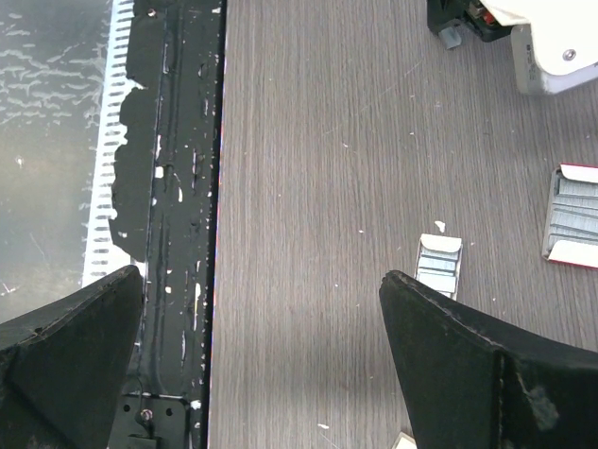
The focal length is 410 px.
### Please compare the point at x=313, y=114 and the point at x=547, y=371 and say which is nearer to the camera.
The point at x=547, y=371.

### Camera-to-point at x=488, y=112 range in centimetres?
35.0 centimeters.

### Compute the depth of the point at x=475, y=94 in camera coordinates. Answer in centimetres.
35.5 centimeters.

